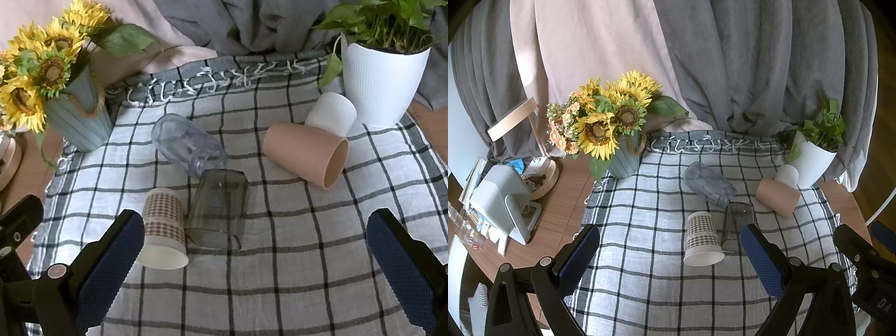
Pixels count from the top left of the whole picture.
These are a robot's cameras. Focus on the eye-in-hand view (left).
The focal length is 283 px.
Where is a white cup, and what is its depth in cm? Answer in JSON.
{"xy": [331, 113], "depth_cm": 40.2}
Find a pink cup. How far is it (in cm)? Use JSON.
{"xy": [306, 154], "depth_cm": 35.6}
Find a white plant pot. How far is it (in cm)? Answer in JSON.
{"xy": [382, 81], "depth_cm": 36.3}
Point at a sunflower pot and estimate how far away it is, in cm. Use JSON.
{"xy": [80, 117], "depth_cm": 43.9}
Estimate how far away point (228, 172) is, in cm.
36.3
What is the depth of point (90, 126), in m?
0.47
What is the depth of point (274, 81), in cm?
55.2
